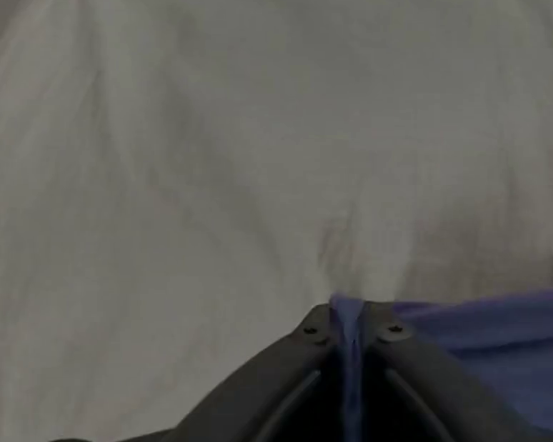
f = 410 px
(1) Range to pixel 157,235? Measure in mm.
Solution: 178 millimeters.
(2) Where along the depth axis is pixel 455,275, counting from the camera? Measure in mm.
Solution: 145 millimeters.
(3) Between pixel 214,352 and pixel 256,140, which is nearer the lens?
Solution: Pixel 214,352.
